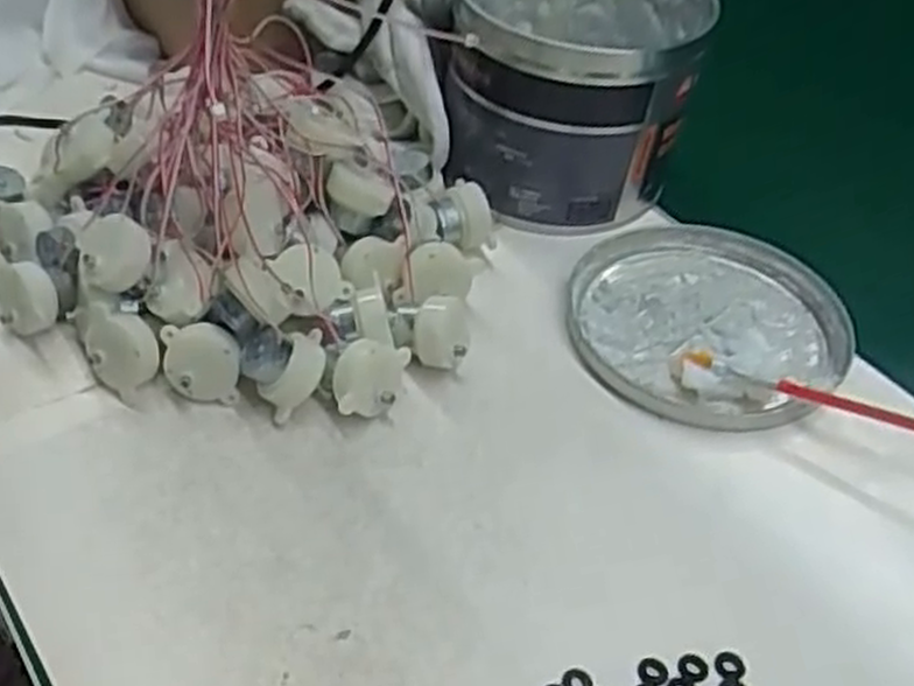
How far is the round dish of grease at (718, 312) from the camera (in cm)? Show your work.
Edge pixels: (566, 327), (855, 328)
Actual size ≈ 13.9 cm
Size in pixels = √((855 - 566)² + (328 - 327)²) = 289 px
Focal length ≈ 940 px
Distance from the camera = focal length × actual size / size in pixels = 940 × 13.9 / 289 = 45.2 cm
